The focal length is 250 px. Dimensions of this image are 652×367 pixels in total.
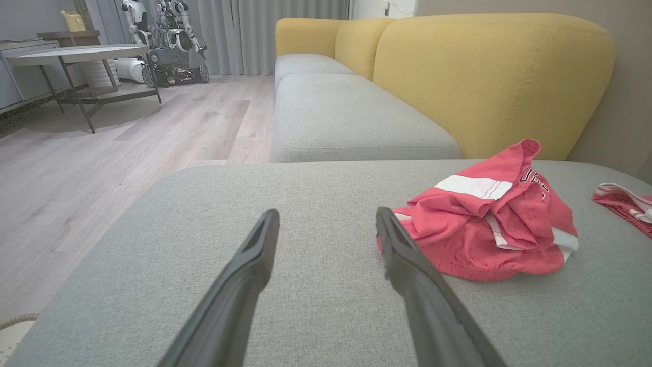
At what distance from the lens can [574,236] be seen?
0.948 ft

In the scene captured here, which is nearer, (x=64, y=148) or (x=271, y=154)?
(x=271, y=154)

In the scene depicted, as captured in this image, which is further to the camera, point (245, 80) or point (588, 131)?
point (245, 80)

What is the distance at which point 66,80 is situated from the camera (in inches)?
76.08

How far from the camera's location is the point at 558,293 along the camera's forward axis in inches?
10.20

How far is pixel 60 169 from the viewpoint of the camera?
1.151 meters

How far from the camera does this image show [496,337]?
22.5 centimetres

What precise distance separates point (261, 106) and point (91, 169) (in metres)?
1.294

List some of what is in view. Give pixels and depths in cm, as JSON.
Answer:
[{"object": "round table", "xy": [77, 52], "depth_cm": 138.6}]

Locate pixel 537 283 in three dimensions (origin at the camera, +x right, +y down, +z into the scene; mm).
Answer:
(236, 100, 268)

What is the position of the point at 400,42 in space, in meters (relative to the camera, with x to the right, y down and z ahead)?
(0.361, -0.735, 1.188)

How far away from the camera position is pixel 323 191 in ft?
1.319

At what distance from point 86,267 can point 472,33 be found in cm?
105.7

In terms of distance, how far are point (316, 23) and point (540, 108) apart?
2534 millimetres

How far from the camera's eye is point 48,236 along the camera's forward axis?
796 millimetres

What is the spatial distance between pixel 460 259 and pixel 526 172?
14.4cm

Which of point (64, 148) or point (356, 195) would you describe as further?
point (64, 148)

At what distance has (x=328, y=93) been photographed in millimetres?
1014
